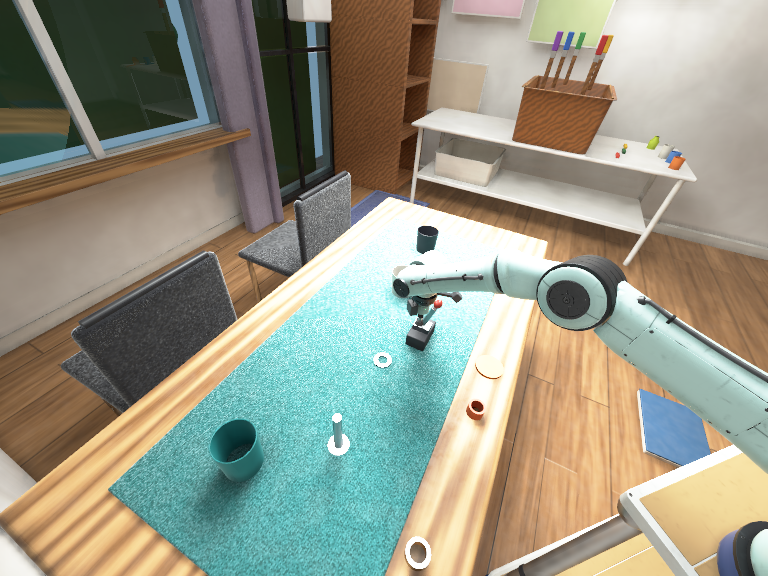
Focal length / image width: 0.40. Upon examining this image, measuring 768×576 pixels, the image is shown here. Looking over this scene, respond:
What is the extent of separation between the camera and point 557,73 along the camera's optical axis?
2527 mm

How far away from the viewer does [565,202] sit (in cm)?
292.2

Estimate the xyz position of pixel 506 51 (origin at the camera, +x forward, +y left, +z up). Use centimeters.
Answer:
(307.9, -115.0, 222.1)

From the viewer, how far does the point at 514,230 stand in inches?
123.26

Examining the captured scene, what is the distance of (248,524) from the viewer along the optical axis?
2.077ft

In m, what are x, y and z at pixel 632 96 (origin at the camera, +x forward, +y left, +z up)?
(2.857, -2.164, 1.668)

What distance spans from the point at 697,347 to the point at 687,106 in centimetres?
355.3

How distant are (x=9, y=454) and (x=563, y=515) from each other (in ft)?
7.643

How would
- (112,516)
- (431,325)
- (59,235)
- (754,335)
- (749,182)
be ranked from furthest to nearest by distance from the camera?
1. (749,182)
2. (754,335)
3. (59,235)
4. (431,325)
5. (112,516)

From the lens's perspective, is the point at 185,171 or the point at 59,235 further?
the point at 185,171

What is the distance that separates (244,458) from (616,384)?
201.0 cm

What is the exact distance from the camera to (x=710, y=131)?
108.57 inches

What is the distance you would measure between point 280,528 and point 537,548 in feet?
3.724

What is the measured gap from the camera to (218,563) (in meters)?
0.587

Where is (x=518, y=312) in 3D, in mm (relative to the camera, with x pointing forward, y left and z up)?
(1151, -472, -86)

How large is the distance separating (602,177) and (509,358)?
320.7 centimetres

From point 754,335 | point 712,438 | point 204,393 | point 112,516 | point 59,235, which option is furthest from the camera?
point 754,335

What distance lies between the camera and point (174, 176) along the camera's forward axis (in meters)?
2.252

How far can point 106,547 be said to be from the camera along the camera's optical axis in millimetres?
600

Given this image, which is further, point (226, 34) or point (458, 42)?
point (458, 42)

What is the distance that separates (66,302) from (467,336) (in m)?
2.319

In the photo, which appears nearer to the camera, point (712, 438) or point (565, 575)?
point (565, 575)

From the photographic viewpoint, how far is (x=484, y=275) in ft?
1.921
